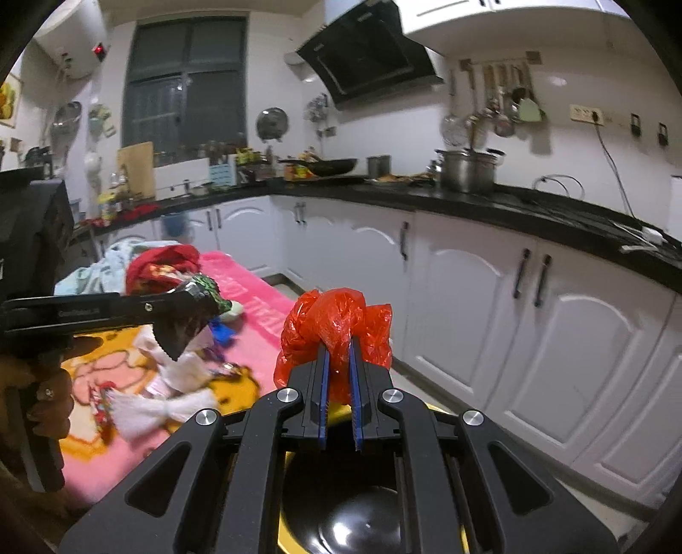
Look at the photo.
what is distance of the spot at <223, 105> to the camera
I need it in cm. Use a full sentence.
The camera sees the spot at <223, 105> at a depth of 177.9 cm.

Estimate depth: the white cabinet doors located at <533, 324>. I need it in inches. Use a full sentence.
The white cabinet doors located at <533, 324> lies at roughly 19.9 in from the camera.

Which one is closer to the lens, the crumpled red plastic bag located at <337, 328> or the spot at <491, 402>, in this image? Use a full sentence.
In this photo, of the crumpled red plastic bag located at <337, 328> and the spot at <491, 402>, the one closer to the camera is the crumpled red plastic bag located at <337, 328>.

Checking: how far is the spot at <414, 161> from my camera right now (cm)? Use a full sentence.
In camera coordinates, the spot at <414, 161> has a depth of 129.9 cm.

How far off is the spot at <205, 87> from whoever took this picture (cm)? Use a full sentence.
Measured from the camera, the spot at <205, 87> is 163.2 cm away.

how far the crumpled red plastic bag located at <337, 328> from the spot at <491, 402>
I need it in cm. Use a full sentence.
Measured in 3D, the distance from the crumpled red plastic bag located at <337, 328> to the spot at <491, 402> is 80.2 cm.

